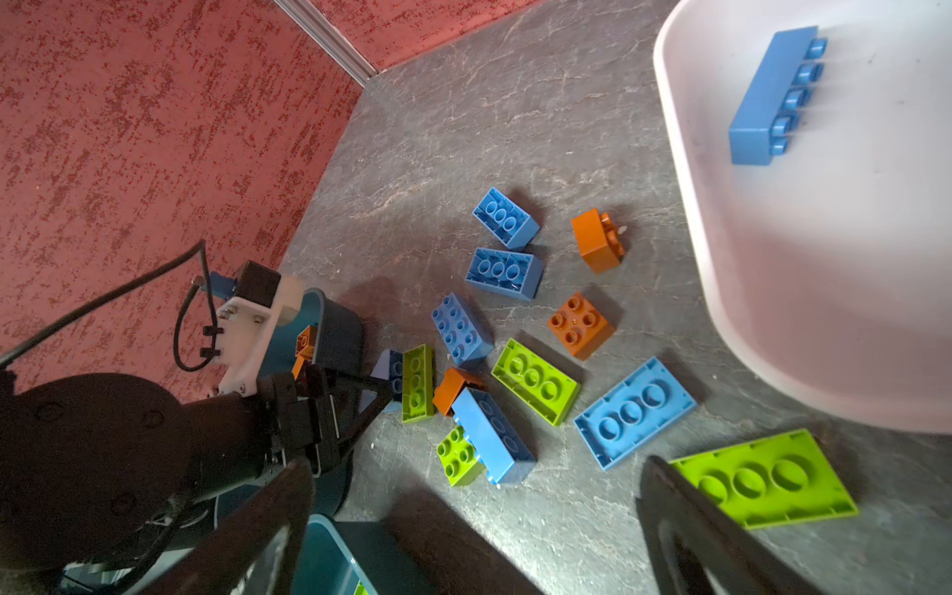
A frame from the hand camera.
Suppose a depth sensor's output is colored so far things are bright and near things are dark. Which of the orange brick at pixel [580, 327] or the green brick at pixel [771, 482] shows up darker?
the green brick

If the green brick at pixel [771, 482] is to end up where the orange brick at pixel [580, 327] is now, must it go left or right in the camera view?
left

